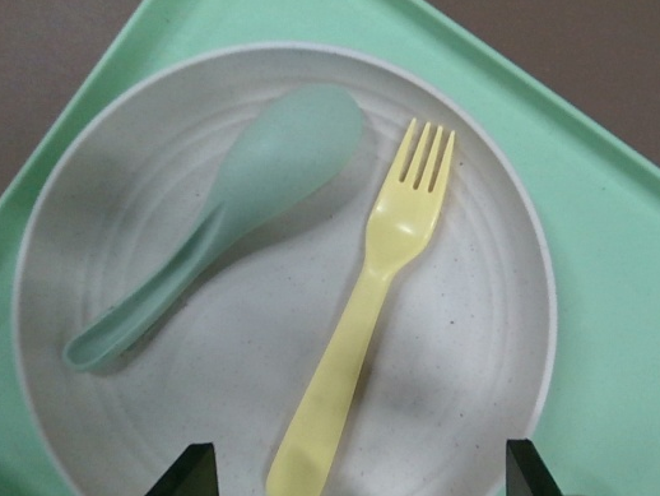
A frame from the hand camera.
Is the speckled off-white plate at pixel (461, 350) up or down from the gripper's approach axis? For pointing at the speckled off-white plate at pixel (461, 350), the required vertical shift in the gripper frame is up.
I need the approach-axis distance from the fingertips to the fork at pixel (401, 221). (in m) I'd say 0.036 m.
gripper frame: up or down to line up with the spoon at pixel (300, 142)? For pointing at the spoon at pixel (300, 142), the required vertical shift in the gripper frame is up.
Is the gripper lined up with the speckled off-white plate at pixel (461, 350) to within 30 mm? no
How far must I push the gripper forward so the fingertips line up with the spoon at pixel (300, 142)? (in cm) Around 2.6 cm to go.
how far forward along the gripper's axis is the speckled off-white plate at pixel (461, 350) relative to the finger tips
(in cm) About 3.5 cm.
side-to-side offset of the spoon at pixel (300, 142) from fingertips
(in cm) Roughly 2.3 cm to the left for the spoon at pixel (300, 142).
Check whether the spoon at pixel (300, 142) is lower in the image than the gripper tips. No.
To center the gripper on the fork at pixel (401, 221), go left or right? For the fork at pixel (401, 221), it's right.
